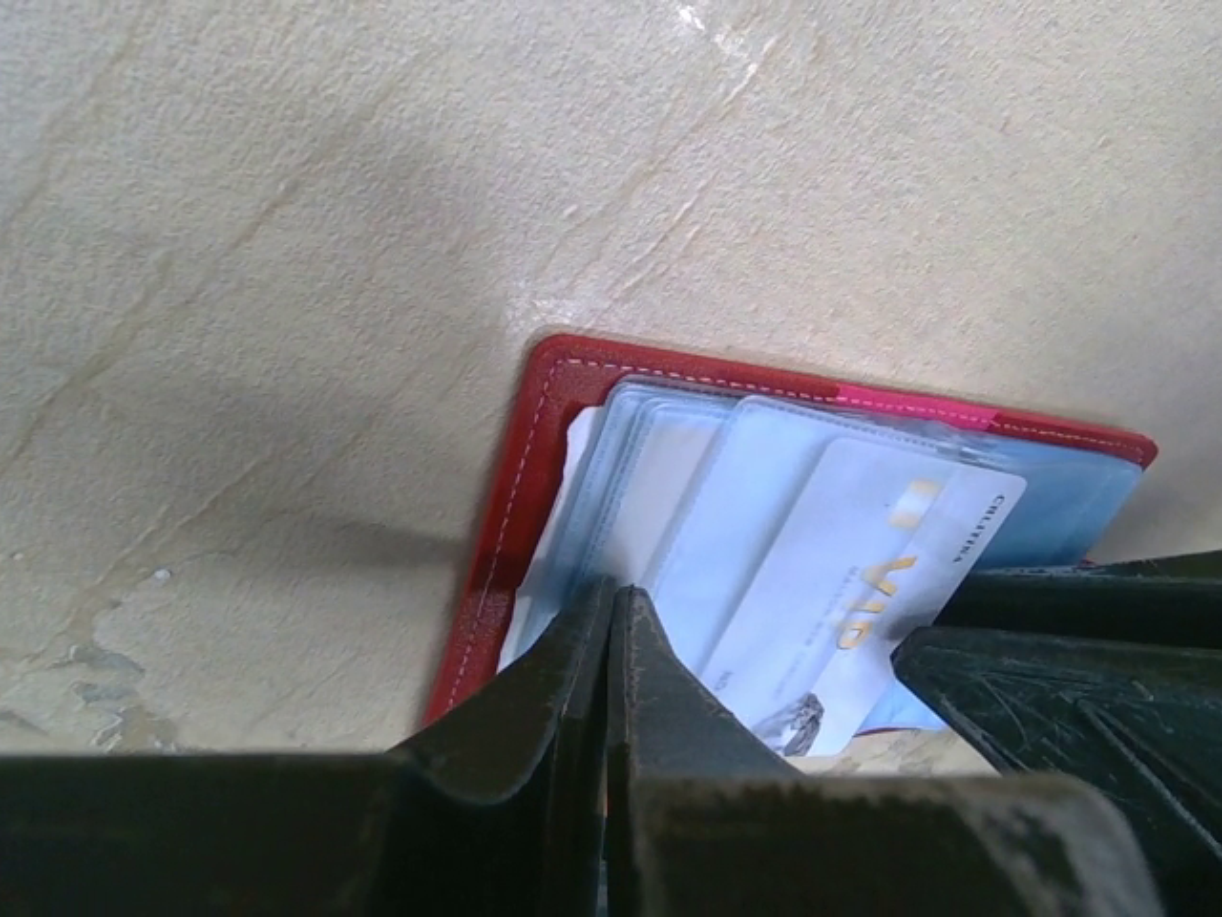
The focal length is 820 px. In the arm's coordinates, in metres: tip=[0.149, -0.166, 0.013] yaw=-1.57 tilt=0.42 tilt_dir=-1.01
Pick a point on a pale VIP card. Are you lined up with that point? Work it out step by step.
Pale VIP card: pixel (898, 511)
Where the gripper would land: (592, 558)
Offset right in the picture ≈ 0.062 m
Offset up in the picture ≈ 0.003 m
Picture right, in the arm's axes = (cos(yaw), sin(yaw)) = (cos(-1.57), sin(-1.57)) = (0.001, -1.000)
Picture up, in the arm's axes = (-sin(yaw), cos(yaw)) = (1.000, 0.001)
Move = offset right · picture right + offset up · picture up = 0.062 · (0.001, -1.000) + 0.003 · (1.000, 0.001) = (0.003, -0.062) m
New position = tip + move = (0.149, -0.166) + (0.003, -0.062) = (0.152, -0.228) m
Length of the move = √(0.003² + (-0.062)²) = 0.062 m
Lined up (within 0.02 m)? 0.062 ≥ 0.02, so no
